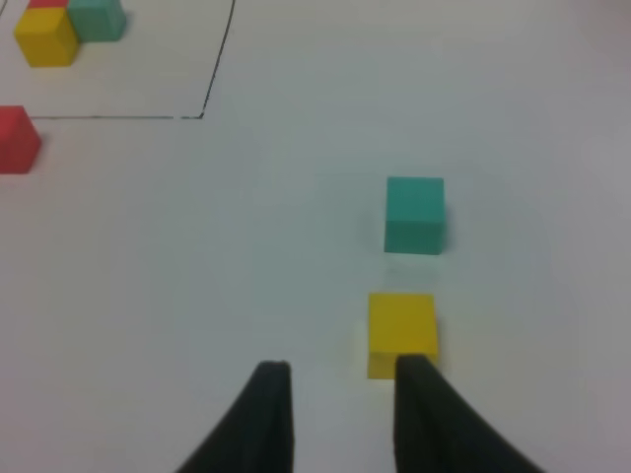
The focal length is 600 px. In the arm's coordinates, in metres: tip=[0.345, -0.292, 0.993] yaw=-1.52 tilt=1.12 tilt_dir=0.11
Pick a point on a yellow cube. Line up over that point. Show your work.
Yellow cube: pixel (401, 329)
Going straight down, the gripper lands: below the image
Gap right in the image ≈ 0.032 m
Gap up in the image ≈ 0.139 m
Image right, in the arm's axes = (cos(yaw), sin(yaw)) = (cos(-1.52), sin(-1.52)) = (0.051, -0.999)
Image up, in the arm's axes = (-sin(yaw), cos(yaw)) = (0.999, 0.051)
Move = gap right * image right + gap up * image up = 0.032 * (0.051, -0.999) + 0.139 * (0.999, 0.051) = (0.140, -0.025) m
Target = tip + move = (0.345, -0.292) + (0.140, -0.025) = (0.485, -0.317) m
Length of the move = sqrt(0.140^2 + (-0.025)^2) = 0.142 m
Already lined up (within 0.02 m)? 0.142 >= 0.02, so no
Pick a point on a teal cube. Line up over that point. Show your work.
Teal cube: pixel (414, 215)
Going straight down, the gripper lands: below the image
Gap right in the image ≈ 0.050 m
Gap up in the image ≈ 0.223 m
Image right, in the arm's axes = (cos(yaw), sin(yaw)) = (cos(-1.52), sin(-1.52)) = (0.051, -0.999)
Image up, in the arm's axes = (-sin(yaw), cos(yaw)) = (0.999, 0.051)
Move = gap right * image right + gap up * image up = 0.050 * (0.051, -0.999) + 0.223 * (0.999, 0.051) = (0.225, -0.039) m
Target = tip + move = (0.345, -0.292) + (0.225, -0.039) = (0.570, -0.331) m
Length of the move = sqrt(0.225^2 + (-0.039)^2) = 0.228 m
Already lined up (within 0.02 m)? 0.228 >= 0.02, so no
